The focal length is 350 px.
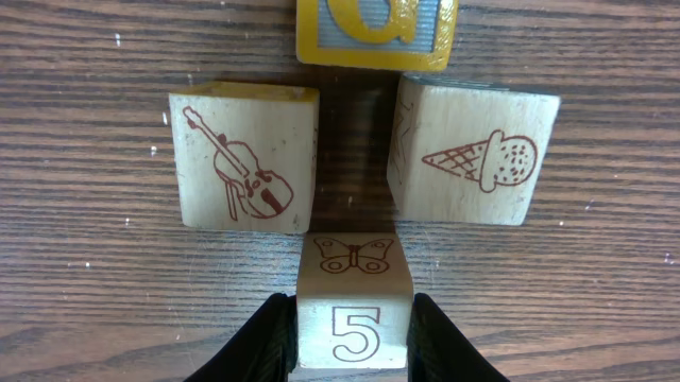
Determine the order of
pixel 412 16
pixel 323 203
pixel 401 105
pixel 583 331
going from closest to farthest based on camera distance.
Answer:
pixel 412 16, pixel 401 105, pixel 323 203, pixel 583 331

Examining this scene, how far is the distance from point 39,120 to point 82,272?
0.05 meters

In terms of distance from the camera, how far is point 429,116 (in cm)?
7.1

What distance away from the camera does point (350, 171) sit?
10.7cm

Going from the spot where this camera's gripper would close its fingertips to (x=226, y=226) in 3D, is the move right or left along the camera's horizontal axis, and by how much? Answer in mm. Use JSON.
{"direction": "left", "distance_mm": 26}

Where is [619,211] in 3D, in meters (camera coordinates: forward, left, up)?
(0.114, -0.093, -0.007)

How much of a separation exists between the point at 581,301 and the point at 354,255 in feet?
0.30

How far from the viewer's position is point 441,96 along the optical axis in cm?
7.0

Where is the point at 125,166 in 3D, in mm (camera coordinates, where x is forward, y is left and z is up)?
(106, 67, 8)

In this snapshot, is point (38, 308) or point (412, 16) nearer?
point (412, 16)

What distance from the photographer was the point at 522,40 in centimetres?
9.4

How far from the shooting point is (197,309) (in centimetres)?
12.7

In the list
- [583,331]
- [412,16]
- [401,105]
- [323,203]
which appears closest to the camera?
[412,16]

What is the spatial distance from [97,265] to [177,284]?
28 millimetres

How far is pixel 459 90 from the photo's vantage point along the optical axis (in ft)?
0.23

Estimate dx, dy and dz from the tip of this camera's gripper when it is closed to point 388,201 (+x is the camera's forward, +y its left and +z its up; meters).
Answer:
(0.016, -0.016, 0.031)

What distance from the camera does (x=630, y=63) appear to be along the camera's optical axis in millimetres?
96

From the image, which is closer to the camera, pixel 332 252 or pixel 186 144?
pixel 186 144

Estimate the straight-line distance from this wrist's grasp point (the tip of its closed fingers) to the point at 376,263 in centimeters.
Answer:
1.7

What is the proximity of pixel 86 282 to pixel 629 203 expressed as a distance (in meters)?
0.19

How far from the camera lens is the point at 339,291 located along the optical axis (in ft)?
0.29

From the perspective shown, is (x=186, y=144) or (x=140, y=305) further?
(x=140, y=305)

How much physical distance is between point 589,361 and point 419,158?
131 mm

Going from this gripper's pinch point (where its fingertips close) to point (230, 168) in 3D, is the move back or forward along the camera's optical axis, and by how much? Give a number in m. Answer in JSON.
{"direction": "back", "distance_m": 0.021}

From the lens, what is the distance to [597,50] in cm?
9.5

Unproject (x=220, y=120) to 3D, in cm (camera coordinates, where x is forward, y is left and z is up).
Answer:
(7.1, 2.5, 1.5)

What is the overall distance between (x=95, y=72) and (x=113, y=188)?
0.04 meters
